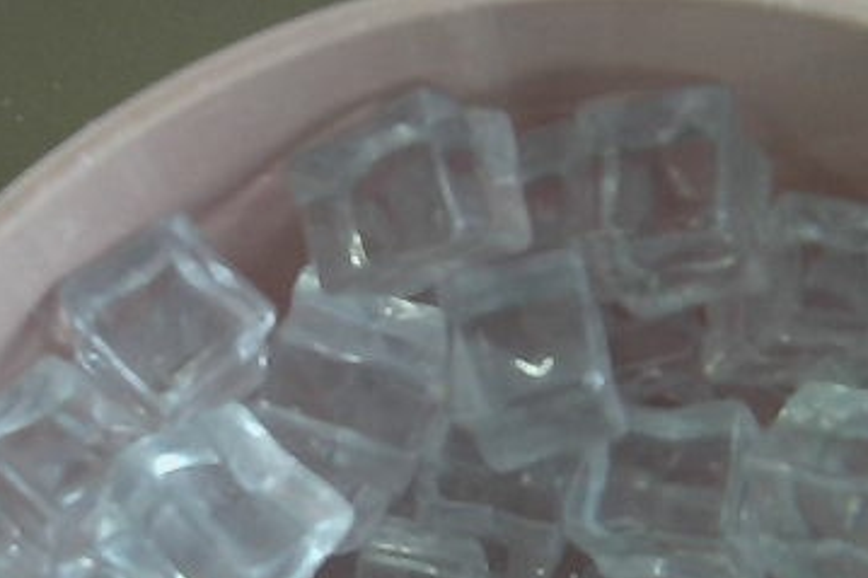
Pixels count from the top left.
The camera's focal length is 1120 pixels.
### What would you say the width of the ice at pixel column 404, row 197 is in centimeters?
Close to 3.0 centimeters.

### what is distance of the ice at pixel column 404, row 197 to the camera
I need it in centimeters.
About 14.7 centimeters.

